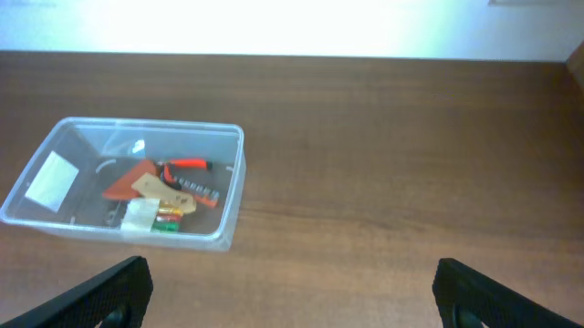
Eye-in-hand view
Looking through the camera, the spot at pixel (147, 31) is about 688 mm away.
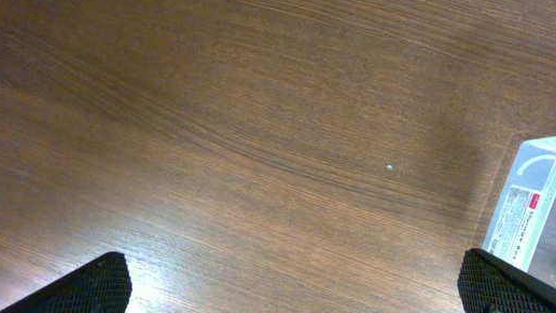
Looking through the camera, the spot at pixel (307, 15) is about 370 mm away.
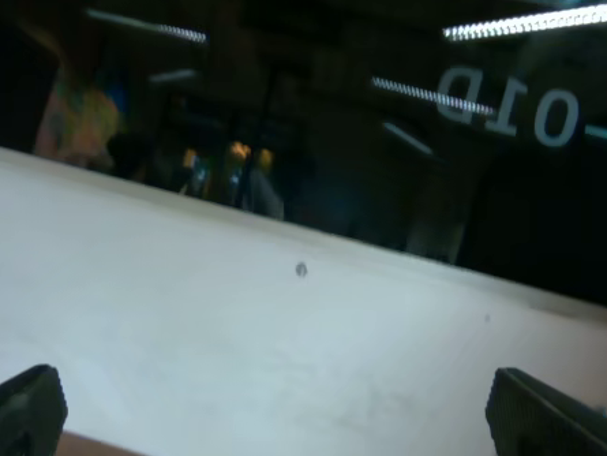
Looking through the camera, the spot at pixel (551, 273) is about 700 mm away.
